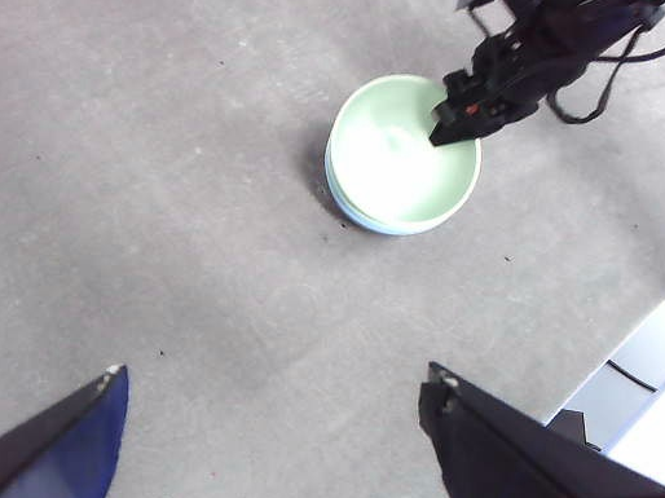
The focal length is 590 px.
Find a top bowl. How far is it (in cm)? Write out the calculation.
Pixel: (400, 184)
Opposite edges: (355, 93), (442, 221)
Apparent span = sqrt((442 - 355)^2 + (221 - 93)^2) = 155 px
True span ≈ 14.7 cm
Distance from the camera = focal length * true span / apparent span = 590 * 14.7 / 155 = 56.0 cm
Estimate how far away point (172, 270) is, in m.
0.55
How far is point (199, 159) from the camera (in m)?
0.61
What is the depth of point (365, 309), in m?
0.55
